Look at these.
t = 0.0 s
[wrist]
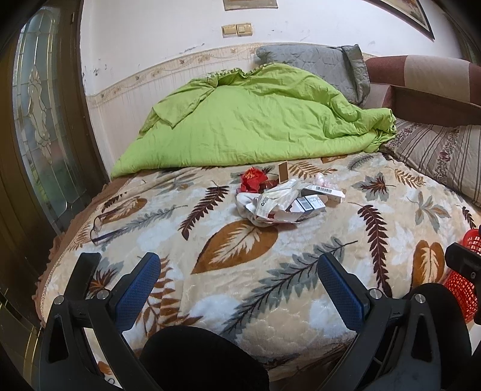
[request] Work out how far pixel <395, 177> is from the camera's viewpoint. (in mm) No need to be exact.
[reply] 432 mm.
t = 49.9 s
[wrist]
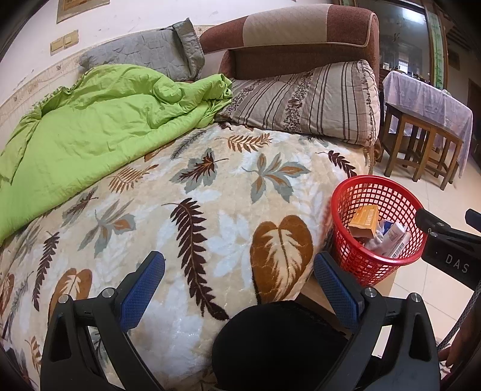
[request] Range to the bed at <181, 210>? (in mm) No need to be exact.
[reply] 328 mm.
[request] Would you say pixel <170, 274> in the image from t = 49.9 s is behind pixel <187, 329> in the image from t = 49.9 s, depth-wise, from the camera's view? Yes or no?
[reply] Yes.
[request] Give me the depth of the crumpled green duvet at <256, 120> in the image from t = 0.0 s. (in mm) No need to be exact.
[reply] 695 mm.
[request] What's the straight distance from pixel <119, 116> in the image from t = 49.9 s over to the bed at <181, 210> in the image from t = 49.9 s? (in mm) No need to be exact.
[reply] 540 mm.
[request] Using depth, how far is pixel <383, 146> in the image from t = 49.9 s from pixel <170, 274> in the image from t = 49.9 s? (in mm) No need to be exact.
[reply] 1485 mm.
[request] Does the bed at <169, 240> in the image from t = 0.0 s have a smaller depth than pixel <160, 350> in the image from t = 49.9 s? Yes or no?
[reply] No.
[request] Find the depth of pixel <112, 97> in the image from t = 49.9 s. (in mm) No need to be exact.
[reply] 554 mm.
